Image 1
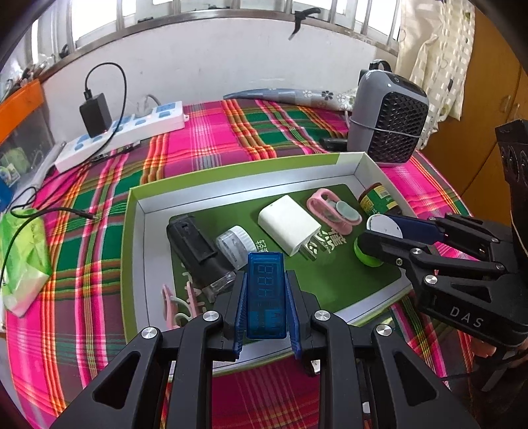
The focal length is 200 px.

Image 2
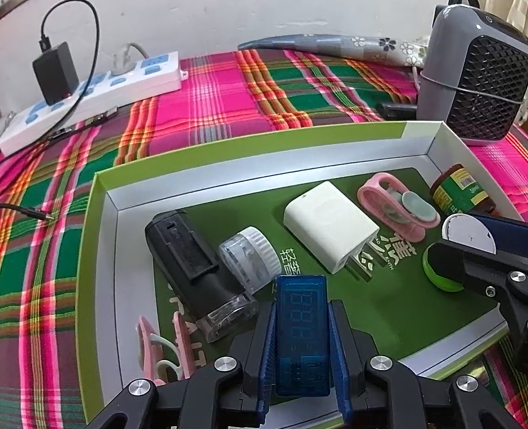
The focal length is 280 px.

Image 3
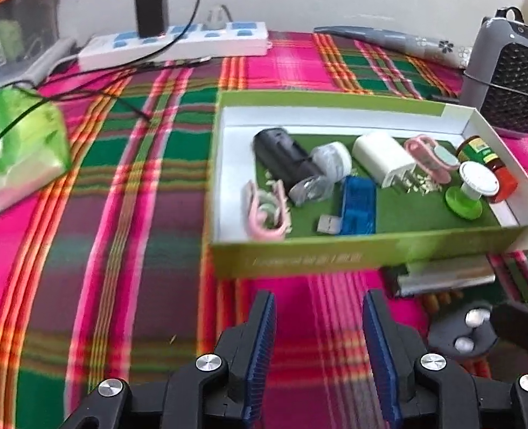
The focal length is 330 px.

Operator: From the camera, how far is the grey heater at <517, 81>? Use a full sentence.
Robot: The depth of the grey heater at <517, 81> is 243 millimeters.
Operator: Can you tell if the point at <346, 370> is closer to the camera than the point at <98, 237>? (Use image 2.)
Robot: Yep
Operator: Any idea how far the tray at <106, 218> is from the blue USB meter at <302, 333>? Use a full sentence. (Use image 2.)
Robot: The actual distance between the tray at <106, 218> and the blue USB meter at <302, 333> is close to 125 millimeters.
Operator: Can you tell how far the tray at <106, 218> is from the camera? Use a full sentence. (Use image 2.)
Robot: In camera coordinates, the tray at <106, 218> has a depth of 149 millimeters.
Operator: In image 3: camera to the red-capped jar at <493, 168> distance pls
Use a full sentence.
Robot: Relative to the camera, the red-capped jar at <493, 168> sits at a depth of 214 millimeters.
